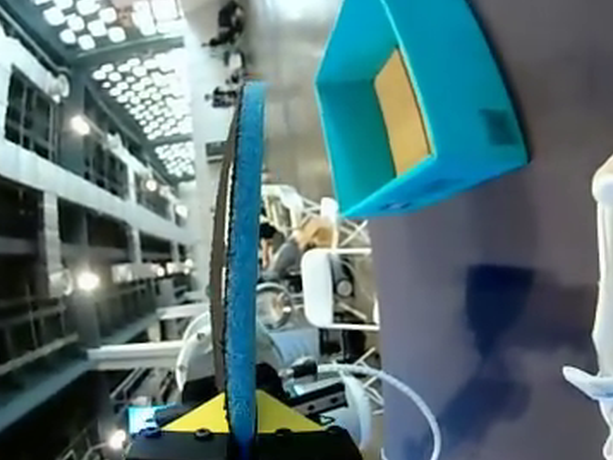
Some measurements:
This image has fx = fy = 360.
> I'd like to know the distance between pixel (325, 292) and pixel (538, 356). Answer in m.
1.57
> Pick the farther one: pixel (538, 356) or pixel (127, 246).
pixel (127, 246)
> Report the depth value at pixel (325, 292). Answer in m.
1.91
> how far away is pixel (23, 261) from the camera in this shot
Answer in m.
4.78
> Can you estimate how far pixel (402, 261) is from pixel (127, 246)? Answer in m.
8.07
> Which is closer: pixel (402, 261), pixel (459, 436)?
pixel (459, 436)
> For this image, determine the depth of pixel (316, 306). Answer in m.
1.92
